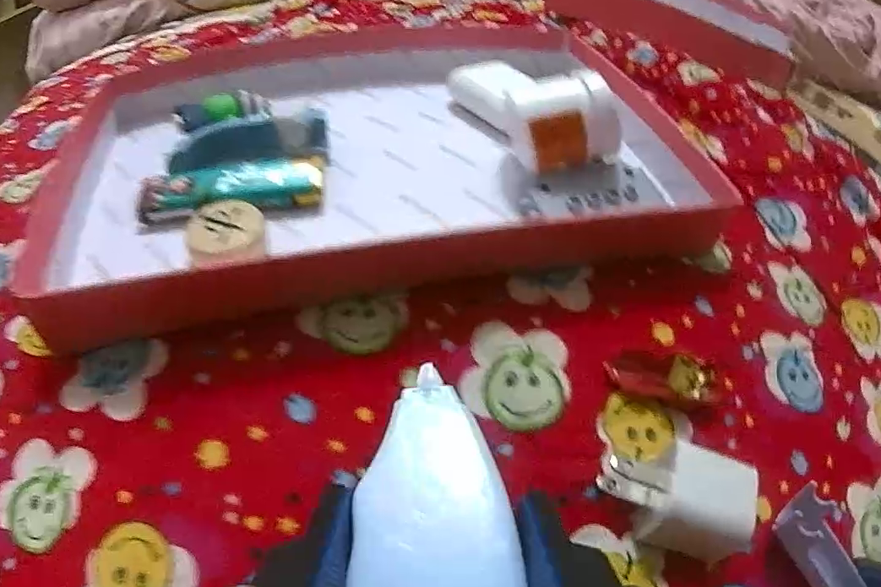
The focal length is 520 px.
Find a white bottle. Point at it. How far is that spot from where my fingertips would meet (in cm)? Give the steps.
Where the fingertips would meet: at (428, 502), depth ≈ 13.1 cm
White bottle: at (436, 586), depth ≈ 10.2 cm
Forward = object depth − fingertip depth = 10.2 − 13.1 = -2.9 cm
Right of the fingertips ≈ 0.2 cm
Down from the fingertips ≈ 1.1 cm
Distance = √(forward² + right² + down²) = √((-2.9)² + 0.2² + 1.1²) = 3.1 cm
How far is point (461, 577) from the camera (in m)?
0.103
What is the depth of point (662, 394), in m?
0.156
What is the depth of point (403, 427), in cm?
12.8
